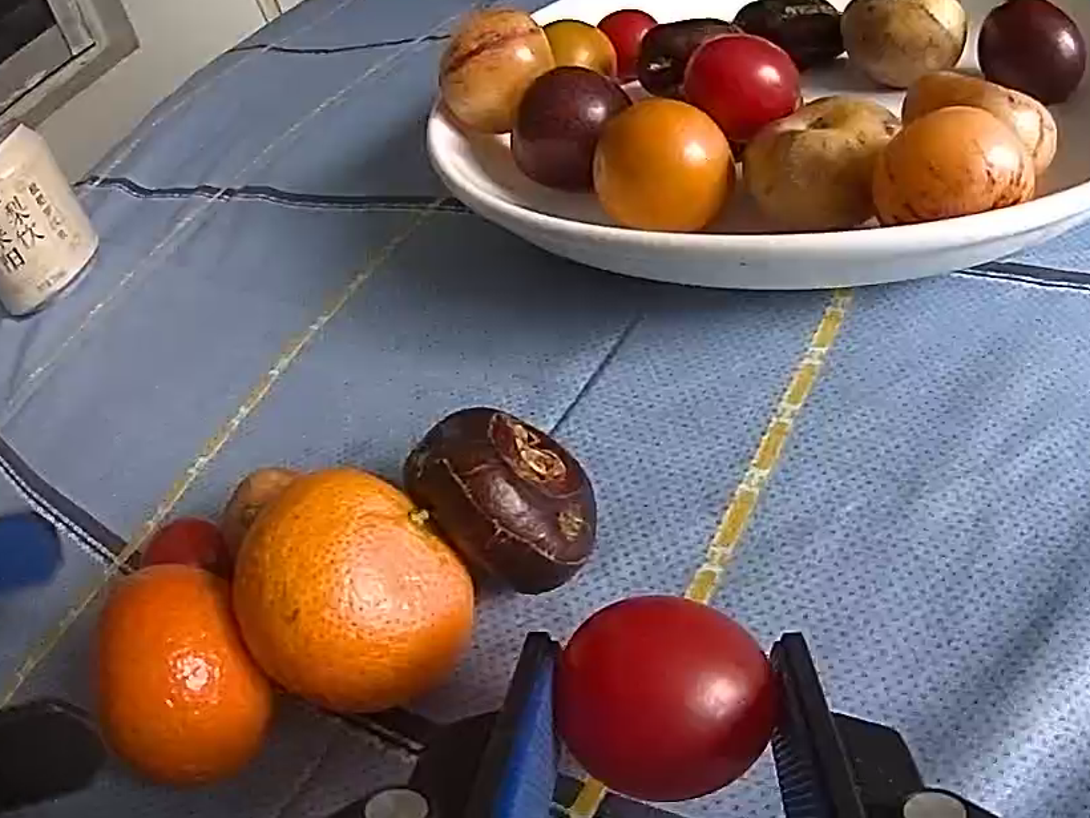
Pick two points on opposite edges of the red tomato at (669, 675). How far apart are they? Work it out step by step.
Physical size ≈ 3.1 cm
Opposite edges: (664, 804), (673, 596)
Apparent size = √((673 − 664)² + (804 − 596)²) = 208 px
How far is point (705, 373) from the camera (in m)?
0.201
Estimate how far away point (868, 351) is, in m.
0.197
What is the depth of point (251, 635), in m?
0.132
